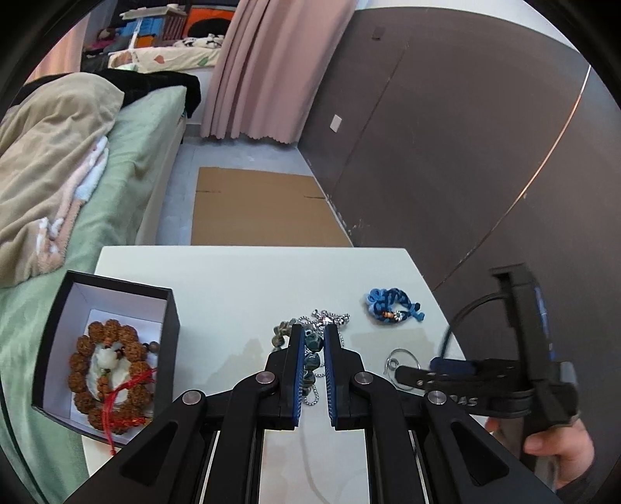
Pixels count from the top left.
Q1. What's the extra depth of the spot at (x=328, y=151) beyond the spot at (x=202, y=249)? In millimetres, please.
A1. 1004 millimeters

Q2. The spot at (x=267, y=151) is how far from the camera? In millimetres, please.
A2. 1457 millimeters

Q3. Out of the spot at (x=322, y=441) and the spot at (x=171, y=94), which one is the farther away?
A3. the spot at (x=171, y=94)

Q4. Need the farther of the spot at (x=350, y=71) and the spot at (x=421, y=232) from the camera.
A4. the spot at (x=350, y=71)

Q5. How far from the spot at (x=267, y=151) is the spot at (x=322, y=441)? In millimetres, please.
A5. 1627 millimeters

